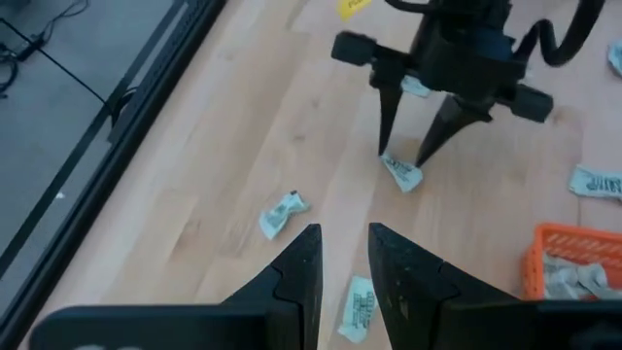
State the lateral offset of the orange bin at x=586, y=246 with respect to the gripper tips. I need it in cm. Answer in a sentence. The off-center distance of the orange bin at x=586, y=246 from the gripper centerline is 20.8 centimetres to the right.
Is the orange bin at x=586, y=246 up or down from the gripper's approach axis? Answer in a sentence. To aim directly at the orange bin at x=586, y=246, the end effector must shift, in its own frame, down.
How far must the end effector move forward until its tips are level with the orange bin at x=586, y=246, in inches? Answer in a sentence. In the pointing direction, the distance still to close between the jaws and the orange bin at x=586, y=246 is 4.7 inches.
